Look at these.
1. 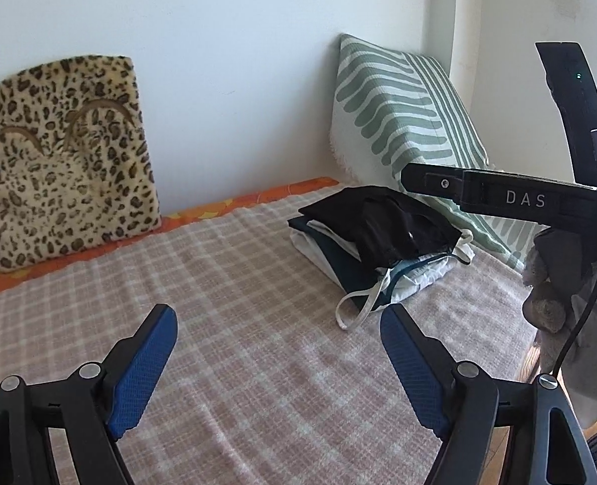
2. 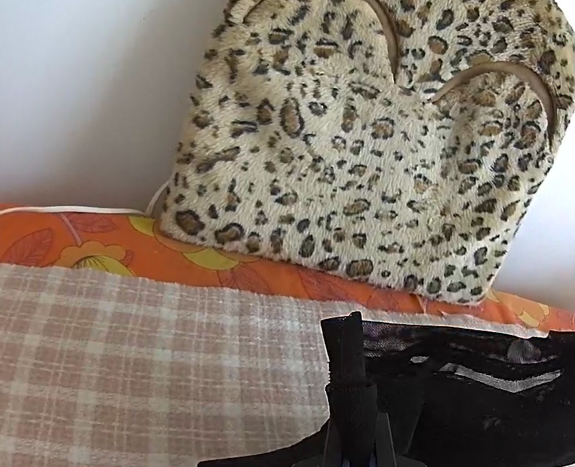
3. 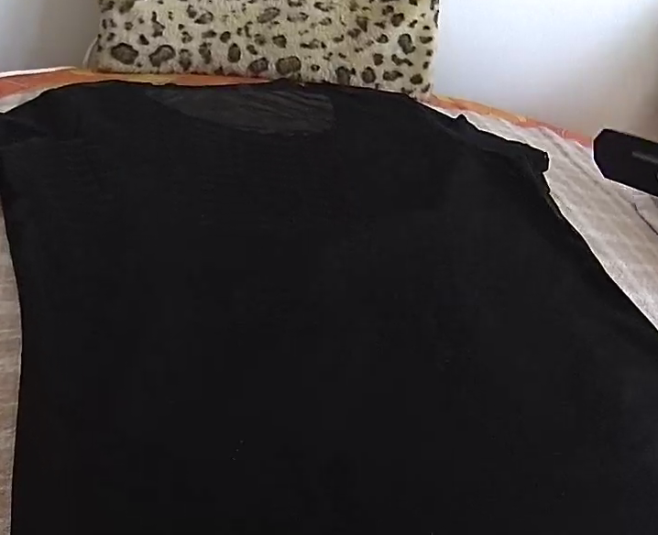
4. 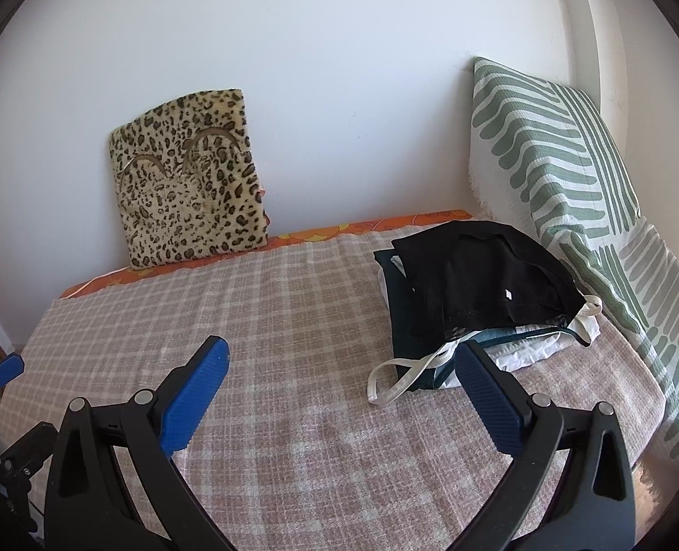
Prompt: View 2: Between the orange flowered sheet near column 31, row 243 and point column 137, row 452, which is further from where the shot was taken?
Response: The orange flowered sheet near column 31, row 243.

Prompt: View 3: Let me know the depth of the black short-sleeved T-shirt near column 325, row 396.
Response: About 24.9 cm.

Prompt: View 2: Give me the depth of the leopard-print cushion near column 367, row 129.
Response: About 38.0 cm.

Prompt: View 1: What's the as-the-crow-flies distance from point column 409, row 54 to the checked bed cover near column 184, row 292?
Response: About 120.6 cm.

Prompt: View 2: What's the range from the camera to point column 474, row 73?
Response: About 36.2 cm.

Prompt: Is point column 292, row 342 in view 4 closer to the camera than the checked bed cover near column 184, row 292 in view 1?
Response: Yes.

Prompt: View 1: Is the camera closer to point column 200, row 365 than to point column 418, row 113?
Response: Yes.

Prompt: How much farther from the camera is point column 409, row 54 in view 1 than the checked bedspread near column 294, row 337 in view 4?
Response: 68.0 cm.

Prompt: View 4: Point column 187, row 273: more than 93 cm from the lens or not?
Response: No.

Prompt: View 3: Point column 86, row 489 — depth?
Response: About 18.3 cm.

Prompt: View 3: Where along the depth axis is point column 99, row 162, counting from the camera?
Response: About 36.8 cm.

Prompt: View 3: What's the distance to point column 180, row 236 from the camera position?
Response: About 31.7 cm.

